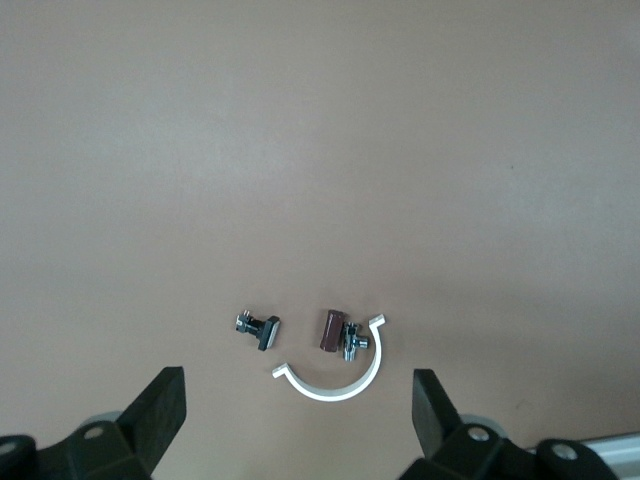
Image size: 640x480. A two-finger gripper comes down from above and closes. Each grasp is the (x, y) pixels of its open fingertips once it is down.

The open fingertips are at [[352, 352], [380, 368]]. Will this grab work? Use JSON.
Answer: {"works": false, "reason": "blocked"}

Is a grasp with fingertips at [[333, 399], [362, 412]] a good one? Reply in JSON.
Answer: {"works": false, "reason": "finger_hits_object"}

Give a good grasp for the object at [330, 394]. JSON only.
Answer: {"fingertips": [[333, 379], [346, 402]]}

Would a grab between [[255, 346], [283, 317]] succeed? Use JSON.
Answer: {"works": true}

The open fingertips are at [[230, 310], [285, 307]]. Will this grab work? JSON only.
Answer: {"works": false, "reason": "misses"}

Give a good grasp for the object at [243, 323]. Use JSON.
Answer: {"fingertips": [[230, 328], [286, 328]]}

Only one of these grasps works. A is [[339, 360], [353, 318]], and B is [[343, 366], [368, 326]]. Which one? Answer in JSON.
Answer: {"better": "A", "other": "blocked"}

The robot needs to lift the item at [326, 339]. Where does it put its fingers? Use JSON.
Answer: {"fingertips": [[334, 357], [356, 318]]}

